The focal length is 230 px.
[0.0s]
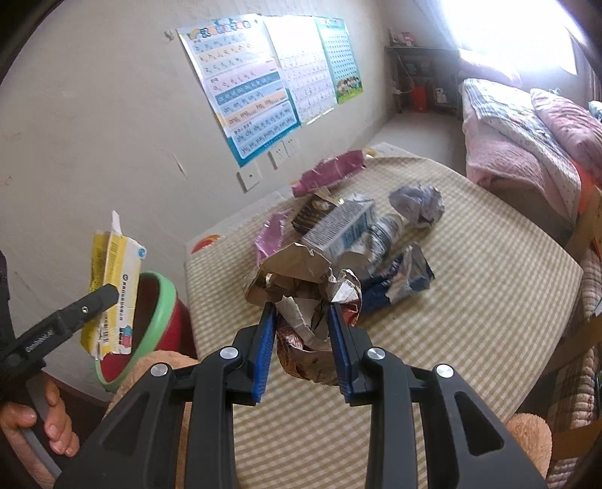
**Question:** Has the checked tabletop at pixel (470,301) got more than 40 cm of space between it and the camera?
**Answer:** no

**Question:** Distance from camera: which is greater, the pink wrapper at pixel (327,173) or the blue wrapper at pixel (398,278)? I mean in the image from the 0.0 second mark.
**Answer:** the pink wrapper

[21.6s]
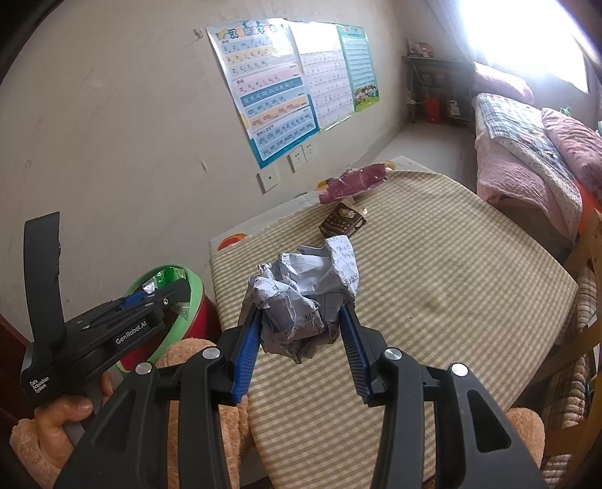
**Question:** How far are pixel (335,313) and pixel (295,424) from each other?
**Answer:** 19.1 cm

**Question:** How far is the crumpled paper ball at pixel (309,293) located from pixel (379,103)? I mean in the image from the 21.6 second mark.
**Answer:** 174.8 cm

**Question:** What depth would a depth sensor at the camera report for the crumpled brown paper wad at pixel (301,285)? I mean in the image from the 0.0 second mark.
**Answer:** 12.3 cm

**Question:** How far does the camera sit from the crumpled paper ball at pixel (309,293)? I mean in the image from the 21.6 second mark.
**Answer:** 10.9 cm

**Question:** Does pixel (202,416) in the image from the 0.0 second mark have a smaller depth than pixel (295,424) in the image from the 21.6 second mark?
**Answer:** yes

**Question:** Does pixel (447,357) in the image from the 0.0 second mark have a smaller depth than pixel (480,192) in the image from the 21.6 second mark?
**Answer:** yes

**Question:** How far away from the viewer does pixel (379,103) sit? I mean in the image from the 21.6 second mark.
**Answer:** 134.4 cm

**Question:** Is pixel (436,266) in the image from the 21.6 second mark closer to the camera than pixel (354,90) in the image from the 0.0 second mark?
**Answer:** yes

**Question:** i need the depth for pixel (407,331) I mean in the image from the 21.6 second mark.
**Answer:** 24.7 cm

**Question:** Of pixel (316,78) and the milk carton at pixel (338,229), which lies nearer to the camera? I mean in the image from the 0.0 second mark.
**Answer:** the milk carton at pixel (338,229)

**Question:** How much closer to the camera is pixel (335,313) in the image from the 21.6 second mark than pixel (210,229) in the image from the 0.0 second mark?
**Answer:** 34.8 cm

